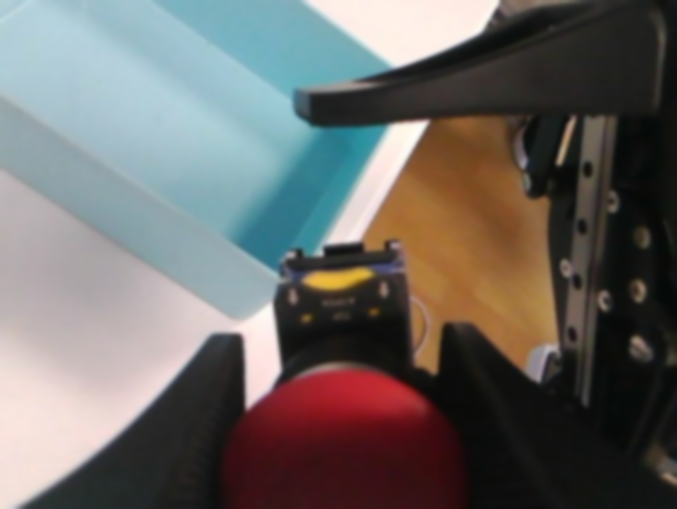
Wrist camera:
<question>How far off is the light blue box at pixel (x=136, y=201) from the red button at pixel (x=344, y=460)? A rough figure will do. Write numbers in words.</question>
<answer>fourteen inches</answer>
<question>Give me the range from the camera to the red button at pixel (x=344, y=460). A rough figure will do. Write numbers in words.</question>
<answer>four inches</answer>
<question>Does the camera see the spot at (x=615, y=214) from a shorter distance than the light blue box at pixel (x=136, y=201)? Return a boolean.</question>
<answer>true</answer>
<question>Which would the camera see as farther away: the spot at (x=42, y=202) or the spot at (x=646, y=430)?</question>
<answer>the spot at (x=42, y=202)</answer>
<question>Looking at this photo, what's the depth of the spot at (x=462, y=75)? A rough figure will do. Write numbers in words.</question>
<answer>five inches</answer>
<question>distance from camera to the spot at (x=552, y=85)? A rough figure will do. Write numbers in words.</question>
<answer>five inches</answer>
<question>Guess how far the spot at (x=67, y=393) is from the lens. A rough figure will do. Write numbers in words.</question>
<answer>seventeen inches</answer>
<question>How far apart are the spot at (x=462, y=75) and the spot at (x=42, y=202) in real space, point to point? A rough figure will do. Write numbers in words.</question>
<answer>seventeen inches</answer>
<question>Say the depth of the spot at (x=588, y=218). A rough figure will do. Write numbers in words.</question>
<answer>seven inches</answer>
